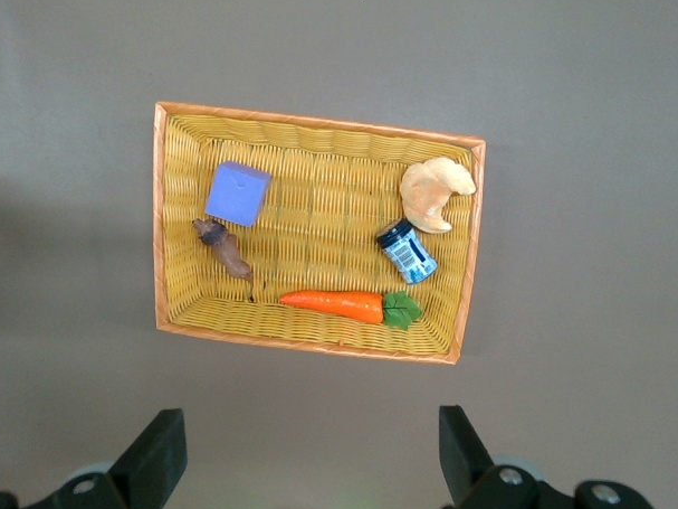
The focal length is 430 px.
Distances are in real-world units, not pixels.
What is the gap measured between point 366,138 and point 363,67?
10.2cm

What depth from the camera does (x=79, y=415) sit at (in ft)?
2.06

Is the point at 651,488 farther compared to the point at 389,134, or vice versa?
the point at 651,488

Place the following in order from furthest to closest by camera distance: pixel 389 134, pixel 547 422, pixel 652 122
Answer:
pixel 547 422, pixel 652 122, pixel 389 134

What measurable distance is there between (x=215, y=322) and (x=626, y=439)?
603 mm

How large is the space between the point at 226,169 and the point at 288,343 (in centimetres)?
22.4

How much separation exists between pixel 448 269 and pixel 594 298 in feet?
0.70

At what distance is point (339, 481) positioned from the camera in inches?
24.96

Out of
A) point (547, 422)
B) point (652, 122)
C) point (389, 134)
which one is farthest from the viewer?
point (547, 422)

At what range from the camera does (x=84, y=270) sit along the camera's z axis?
0.59 metres

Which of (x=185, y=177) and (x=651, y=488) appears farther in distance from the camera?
(x=651, y=488)

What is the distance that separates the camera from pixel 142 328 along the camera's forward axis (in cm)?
60.5

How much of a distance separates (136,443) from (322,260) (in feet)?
1.52

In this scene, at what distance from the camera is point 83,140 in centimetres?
56.7

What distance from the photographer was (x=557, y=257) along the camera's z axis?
57.5cm

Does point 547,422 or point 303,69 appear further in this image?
point 547,422

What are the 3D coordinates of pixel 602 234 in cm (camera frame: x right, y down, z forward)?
(35.0, -2.7, 56.8)

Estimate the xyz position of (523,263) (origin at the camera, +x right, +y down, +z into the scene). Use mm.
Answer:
(247, 12, 577)

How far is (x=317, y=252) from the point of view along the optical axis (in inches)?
22.98

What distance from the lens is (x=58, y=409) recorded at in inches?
24.73

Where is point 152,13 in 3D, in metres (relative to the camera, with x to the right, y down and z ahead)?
(-0.234, -0.301, 0.539)

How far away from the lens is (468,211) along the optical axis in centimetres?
52.2

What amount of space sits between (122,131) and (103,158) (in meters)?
0.04
